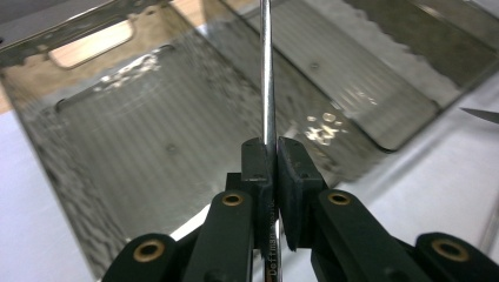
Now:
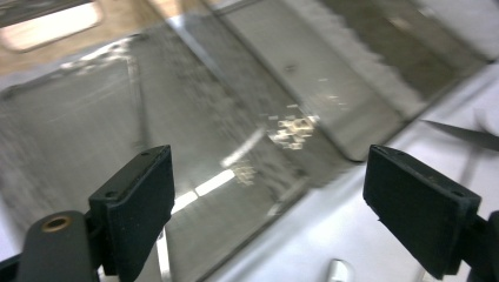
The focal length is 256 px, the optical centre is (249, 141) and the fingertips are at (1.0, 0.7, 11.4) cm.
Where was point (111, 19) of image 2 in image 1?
[142, 33]
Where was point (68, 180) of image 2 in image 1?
[111, 181]
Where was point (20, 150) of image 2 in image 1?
[69, 156]
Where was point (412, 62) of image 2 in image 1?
[444, 49]
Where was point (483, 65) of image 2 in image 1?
out of view
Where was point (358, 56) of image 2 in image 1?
[384, 48]
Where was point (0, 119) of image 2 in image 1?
[51, 130]
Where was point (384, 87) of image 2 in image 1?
[415, 77]
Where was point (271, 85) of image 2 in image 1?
[298, 81]
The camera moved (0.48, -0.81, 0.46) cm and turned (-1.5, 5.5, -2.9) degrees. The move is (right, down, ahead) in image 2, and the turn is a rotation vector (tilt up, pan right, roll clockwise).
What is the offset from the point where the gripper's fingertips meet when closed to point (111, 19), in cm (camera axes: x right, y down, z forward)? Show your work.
Match in image 1: (142, 33)
Lens distortion: small
With the camera's turn undone = (142, 33) rotated by (1.5, -5.5, 2.9) degrees = (117, 14)
Disparity in x = 117 - 111 = 6 px, too small to triangulate
Estimated depth ~ 26.9 cm
Right of the camera ~ -14.7 cm
Down from the camera ~ -13.0 cm
From the fingertips = (right, down, depth) - fingertips = (-14.7, -13.0, 26.9) - (1.0, 0.7, 11.4) = (-15.7, -13.7, 15.5) cm
Would the fingertips close on that exact spot? no
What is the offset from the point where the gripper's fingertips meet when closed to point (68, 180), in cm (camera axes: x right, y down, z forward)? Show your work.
Match in image 1: (111, 181)
Lens distortion: small, but the point shifts too little to triangulate reliably
Estimated depth ~ 22.0 cm
Right of the camera ~ -15.7 cm
Down from the camera ~ 3.4 cm
From the fingertips = (right, down, depth) - fingertips = (-15.7, 3.4, 22.0) - (1.0, 0.7, 11.4) = (-16.7, 2.7, 10.6) cm
Would the fingertips close on that exact spot? no
